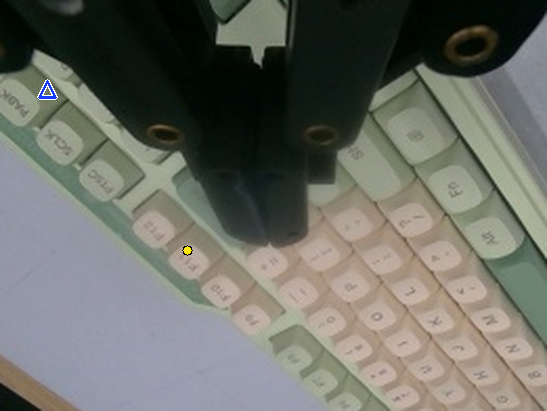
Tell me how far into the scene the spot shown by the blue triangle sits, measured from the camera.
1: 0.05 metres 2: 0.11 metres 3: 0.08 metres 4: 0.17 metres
4
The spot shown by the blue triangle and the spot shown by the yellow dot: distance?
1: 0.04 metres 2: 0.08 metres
2
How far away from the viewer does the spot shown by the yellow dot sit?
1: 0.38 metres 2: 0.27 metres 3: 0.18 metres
3
